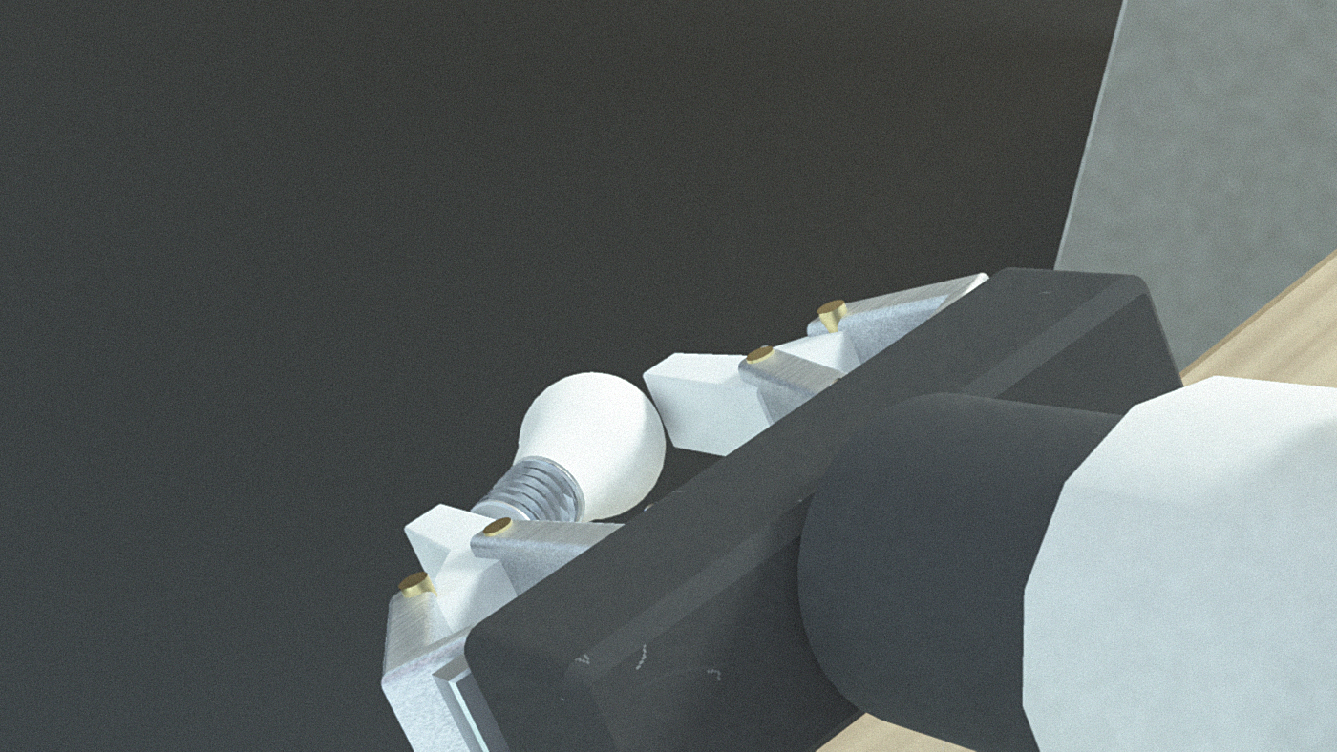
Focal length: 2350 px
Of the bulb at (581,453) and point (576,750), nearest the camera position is point (576,750).
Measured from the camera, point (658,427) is 15.0 inches away.
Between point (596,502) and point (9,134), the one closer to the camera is point (596,502).
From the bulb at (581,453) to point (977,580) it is 4.9 inches.
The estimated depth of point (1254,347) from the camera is 22.1 inches.
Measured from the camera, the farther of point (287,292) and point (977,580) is point (287,292).
